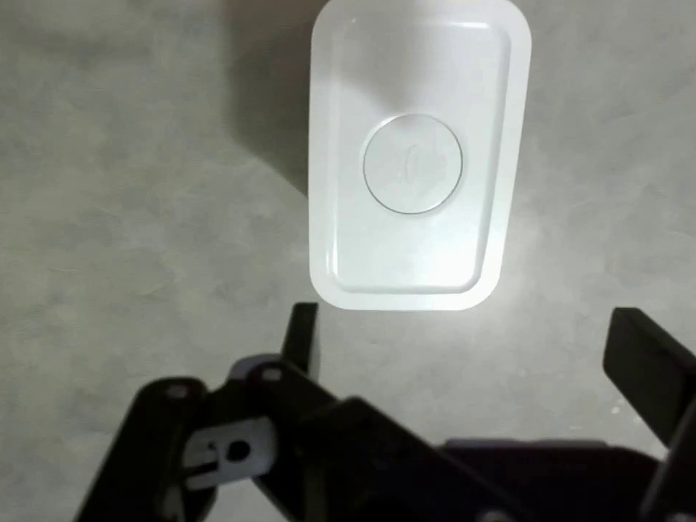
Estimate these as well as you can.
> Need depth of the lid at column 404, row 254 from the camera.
0.283m
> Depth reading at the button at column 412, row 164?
0.270m
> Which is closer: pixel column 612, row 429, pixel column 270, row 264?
Pixel column 270, row 264
